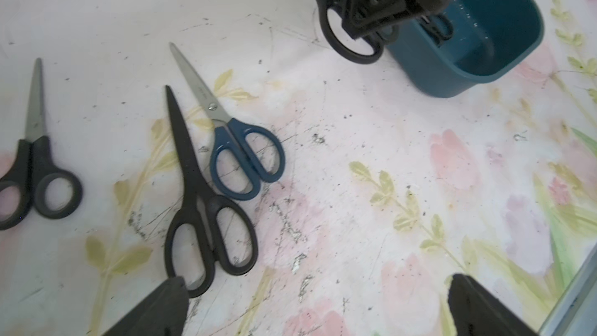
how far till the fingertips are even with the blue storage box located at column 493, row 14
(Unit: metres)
roughly 0.328 m
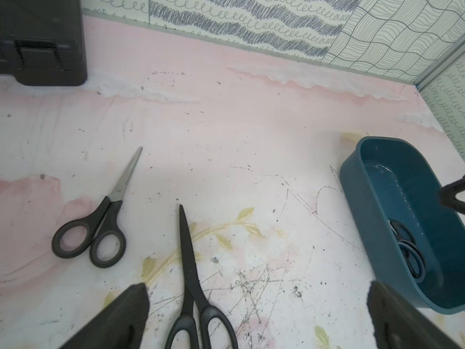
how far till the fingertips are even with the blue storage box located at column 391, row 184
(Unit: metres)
roughly 0.323 m
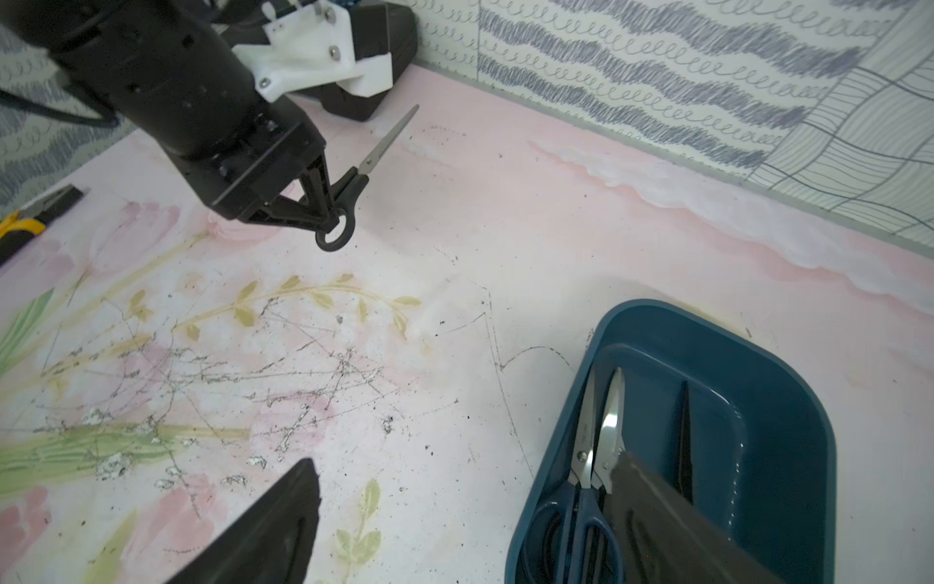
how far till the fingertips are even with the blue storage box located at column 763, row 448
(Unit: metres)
roughly 0.119 m
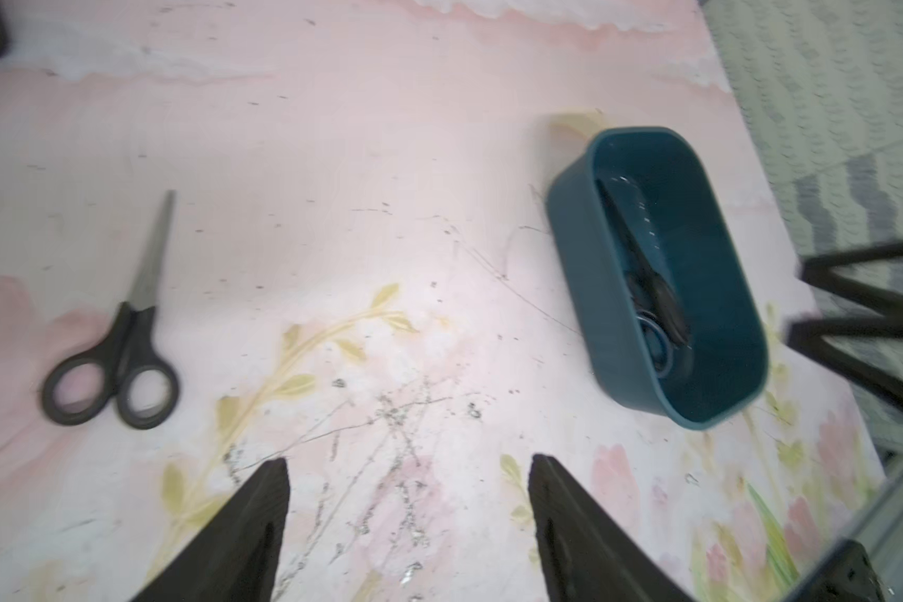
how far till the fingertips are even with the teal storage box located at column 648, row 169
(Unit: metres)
roughly 0.326 m
